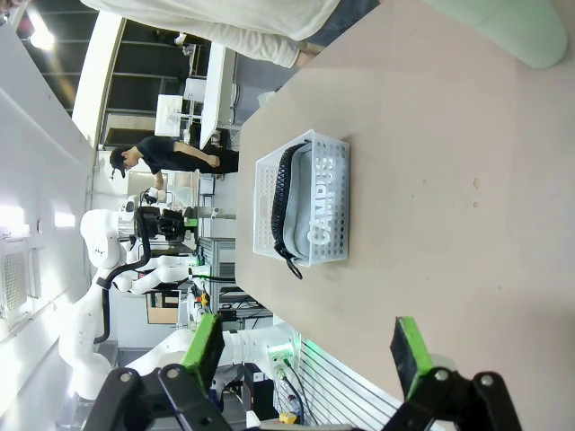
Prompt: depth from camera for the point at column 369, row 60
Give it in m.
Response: 0.47

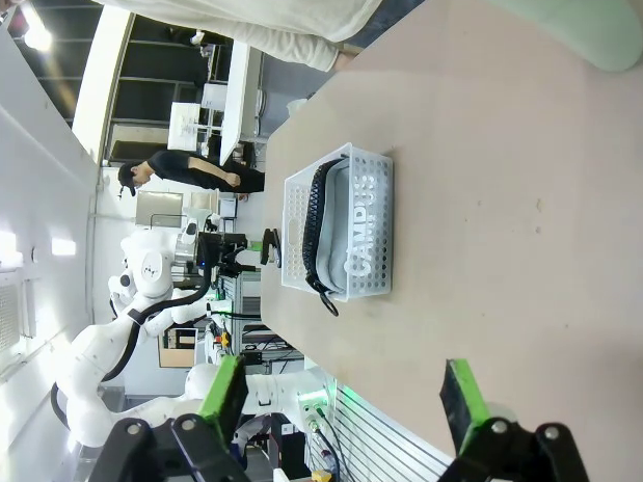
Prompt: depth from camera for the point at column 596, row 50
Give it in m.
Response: 0.19

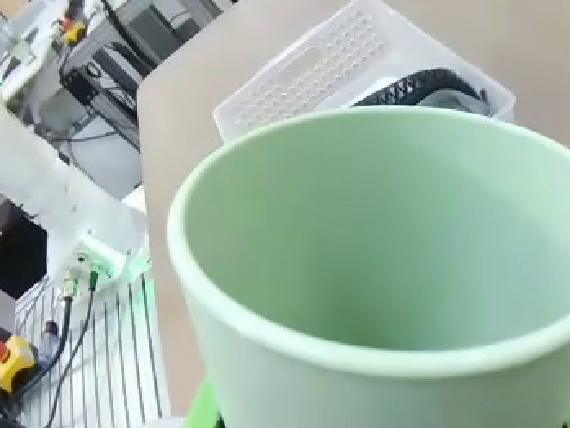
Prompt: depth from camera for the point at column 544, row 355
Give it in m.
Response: 0.06

